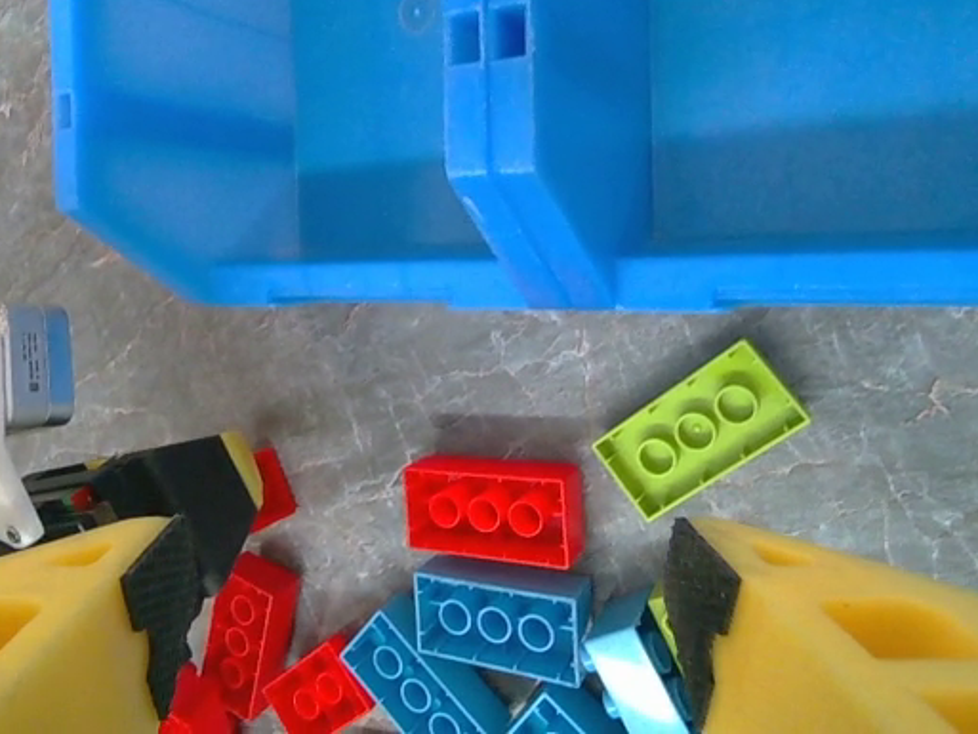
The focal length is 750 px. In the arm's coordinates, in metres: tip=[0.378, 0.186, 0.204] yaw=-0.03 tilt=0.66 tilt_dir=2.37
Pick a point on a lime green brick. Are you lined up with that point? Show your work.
Lime green brick: pixel (729, 410)
Going straight down, the gripper lands at: (694, 365)
Error right in the image ≈ 0.010 m
Error up in the image ≈ -0.015 m
Image right, in the arm's axes = (cos(yaw), sin(yaw)) = (cos(-0.03), sin(-0.03)) = (1.000, -0.030)
Image up, in the arm's axes = (-sin(yaw), cos(yaw)) = (0.030, 1.000)
Move = error right * image right + error up * image up = 0.010 * (1.000, -0.030) + (-0.015) * (0.030, 1.000) = (0.010, -0.015) m
Target = tip + move = (0.378, 0.186) + (0.010, -0.015) = (0.388, 0.171) m
Length of the move = sqrt(0.010^2 + (-0.015)^2) = 0.018 m
Lined up (within 0.02 m)? 0.018 < 0.02, so yes
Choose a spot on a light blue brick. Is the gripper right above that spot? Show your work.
Light blue brick: pixel (487, 614)
Going straight down, the gripper lands at: (694, 365)
Error right in the image ≈ -0.070 m
Error up in the image ≈ -0.096 m
Image right, in the arm's axes = (cos(yaw), sin(yaw)) = (cos(-0.03), sin(-0.03)) = (1.000, -0.030)
Image up, in the arm's axes = (-sin(yaw), cos(yaw)) = (0.030, 1.000)
Move = error right * image right + error up * image up = -0.070 * (1.000, -0.030) + (-0.096) * (0.030, 1.000) = (-0.073, -0.094) m
Target = tip + move = (0.378, 0.186) + (-0.073, -0.094) = (0.305, 0.092) m
Length of the move = sqrt((-0.073)^2 + (-0.094)^2) = 0.119 m
Lined up (within 0.02 m)? 0.119 >= 0.02, so no
